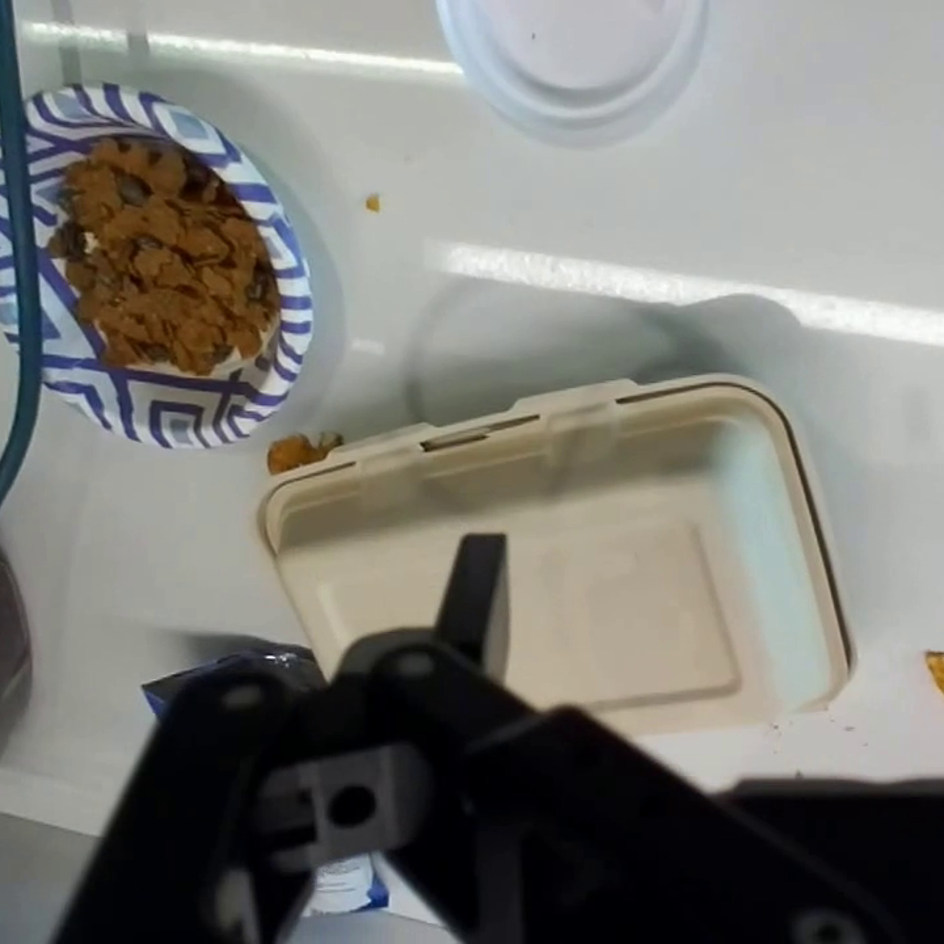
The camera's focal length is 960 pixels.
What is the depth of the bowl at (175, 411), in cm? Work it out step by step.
Real span: about 14.3 cm
Edge pixels: (160, 99), (186, 448)
Apparent span = sqrt((186 - 160)^2 + (448 - 99)^2) = 350 px
Distance from the camera = focal length * real span / apparent span = 960 * 14.3 / 350 = 39.2 cm
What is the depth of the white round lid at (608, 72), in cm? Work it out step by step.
Real span: about 8.1 cm
Edge pixels: (464, 72), (692, 72)
Apparent span = 692 - 464 = 228 px
Distance from the camera = focal length * real span / apparent span = 960 * 8.1 / 228 = 34.1 cm
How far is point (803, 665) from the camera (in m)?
0.36
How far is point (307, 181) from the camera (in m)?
0.39
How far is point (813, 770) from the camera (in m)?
0.47
